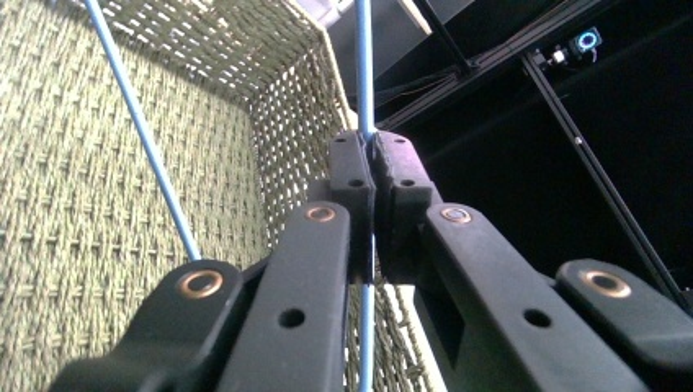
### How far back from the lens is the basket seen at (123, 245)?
208 millimeters

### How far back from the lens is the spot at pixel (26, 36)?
219 millimeters

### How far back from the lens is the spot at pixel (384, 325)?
214 millimeters

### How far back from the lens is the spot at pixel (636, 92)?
1156 millimeters

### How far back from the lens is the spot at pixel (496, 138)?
1409 millimeters

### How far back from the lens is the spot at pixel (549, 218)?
1241 millimeters

